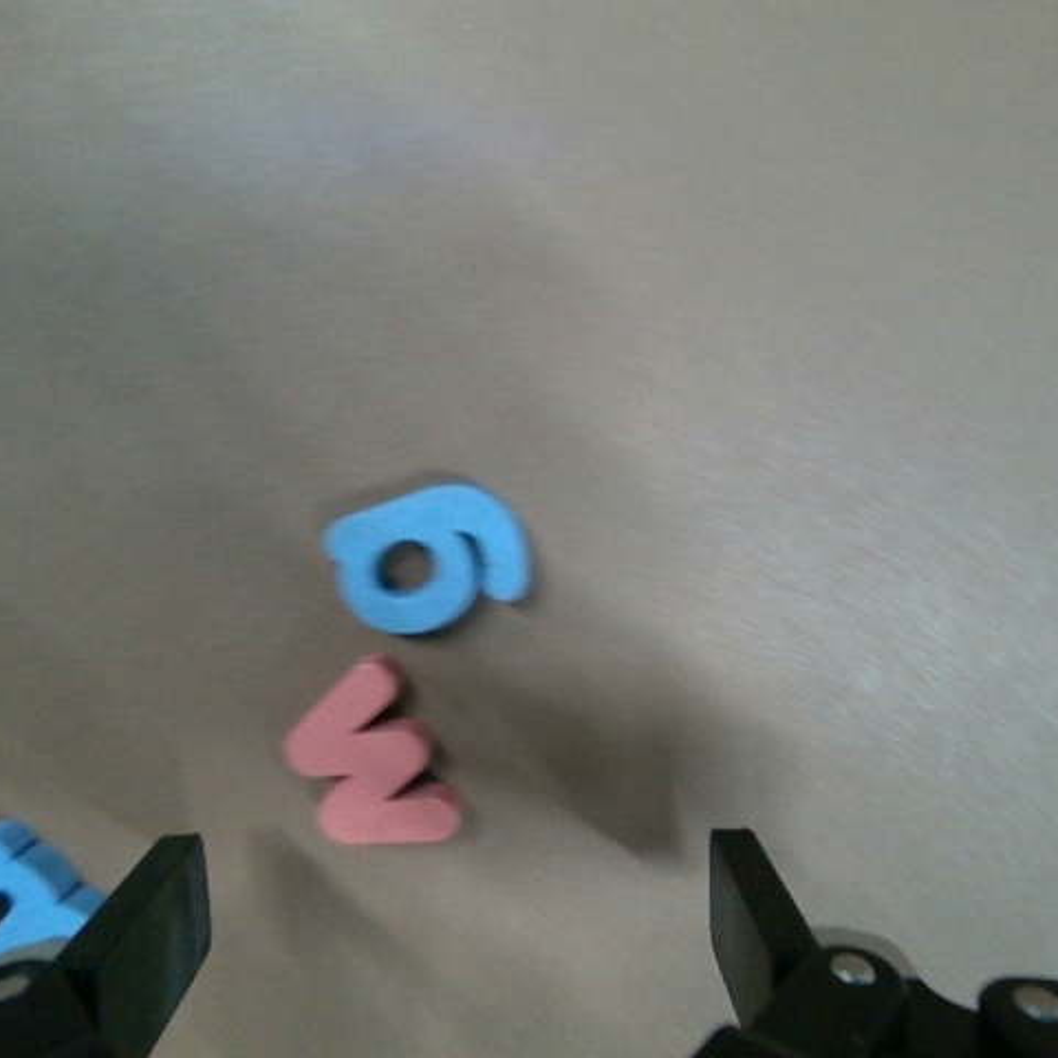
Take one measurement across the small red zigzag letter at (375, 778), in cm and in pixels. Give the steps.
Actual size ≈ 3.2 cm
Endpoints: (331, 690), (407, 842)
Apparent size = √((407 − 331)² + (842 − 690)²) = 170 px
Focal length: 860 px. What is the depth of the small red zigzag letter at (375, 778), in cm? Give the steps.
Depth = focal length × actual size ÷ apparent size = 860 × 3.2 ÷ 170 = 16.2 cm
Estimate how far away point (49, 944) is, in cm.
15.7
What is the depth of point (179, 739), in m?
0.165
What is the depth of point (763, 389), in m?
0.152
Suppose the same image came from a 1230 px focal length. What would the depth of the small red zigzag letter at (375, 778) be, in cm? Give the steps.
Depth = focal length × actual size ÷ apparent size = 1230 × 3.2 ÷ 170 = 23.2 cm
